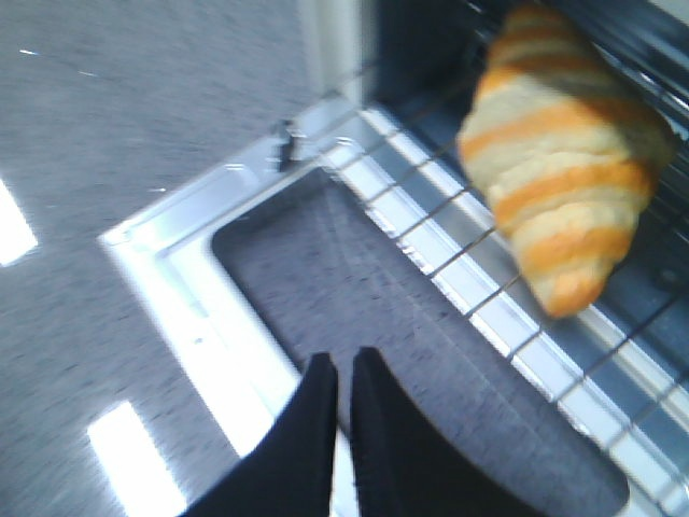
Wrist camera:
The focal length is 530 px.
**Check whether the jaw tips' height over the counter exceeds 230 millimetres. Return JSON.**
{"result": false}

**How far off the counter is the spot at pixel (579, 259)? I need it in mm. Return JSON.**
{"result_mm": 103}

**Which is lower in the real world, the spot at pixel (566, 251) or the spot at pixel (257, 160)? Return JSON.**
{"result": "spot at pixel (257, 160)"}

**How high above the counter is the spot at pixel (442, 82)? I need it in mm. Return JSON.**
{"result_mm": 47}

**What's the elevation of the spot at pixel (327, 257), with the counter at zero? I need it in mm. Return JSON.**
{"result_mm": 0}

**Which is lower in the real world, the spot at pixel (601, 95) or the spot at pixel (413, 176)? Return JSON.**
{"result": "spot at pixel (413, 176)"}

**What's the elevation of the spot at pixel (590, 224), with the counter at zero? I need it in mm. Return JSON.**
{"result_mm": 111}

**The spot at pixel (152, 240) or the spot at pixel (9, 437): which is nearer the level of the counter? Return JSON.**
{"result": "spot at pixel (9, 437)"}

